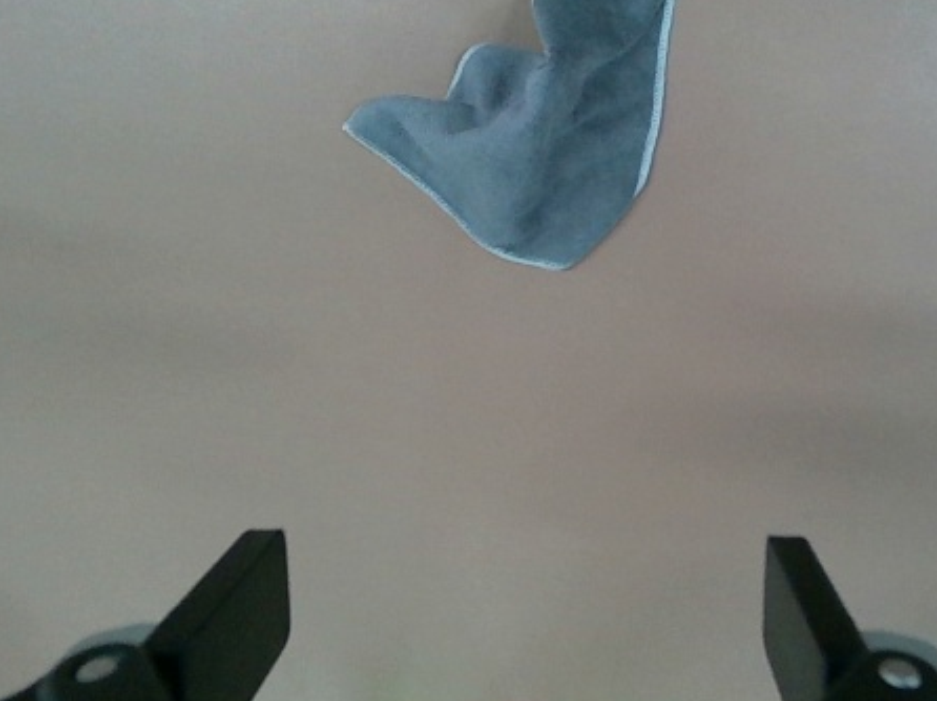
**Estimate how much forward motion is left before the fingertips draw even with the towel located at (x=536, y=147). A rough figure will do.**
Estimated 38 centimeters.

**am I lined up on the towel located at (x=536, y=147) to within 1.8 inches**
Nope

